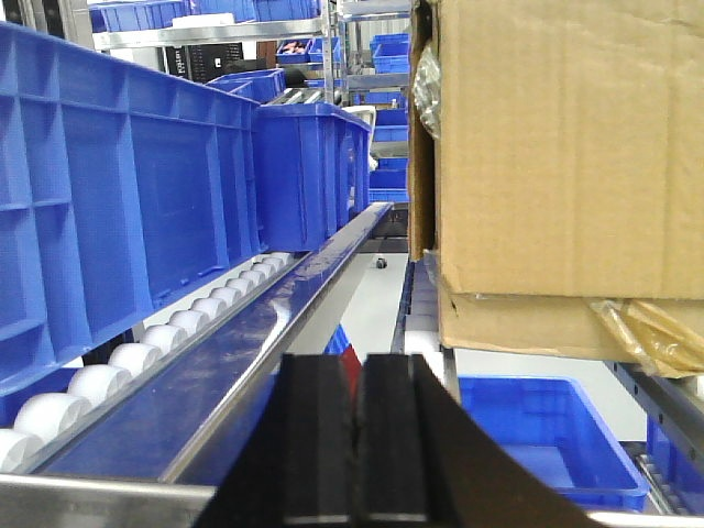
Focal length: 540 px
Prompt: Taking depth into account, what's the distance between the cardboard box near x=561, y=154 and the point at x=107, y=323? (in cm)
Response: 27 cm

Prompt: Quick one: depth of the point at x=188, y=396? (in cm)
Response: 22 cm

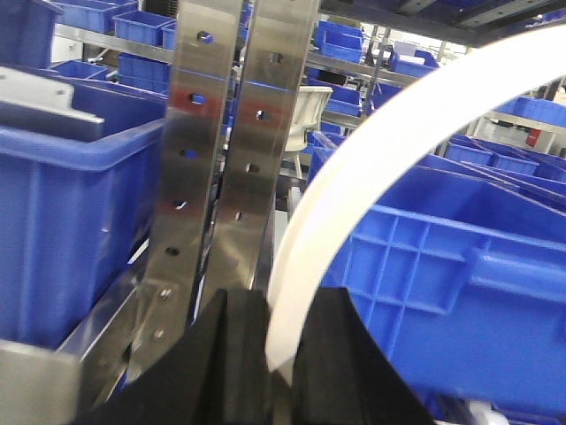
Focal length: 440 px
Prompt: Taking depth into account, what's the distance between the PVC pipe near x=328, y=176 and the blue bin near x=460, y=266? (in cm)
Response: 30 cm

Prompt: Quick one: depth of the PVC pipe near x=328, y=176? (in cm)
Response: 10 cm

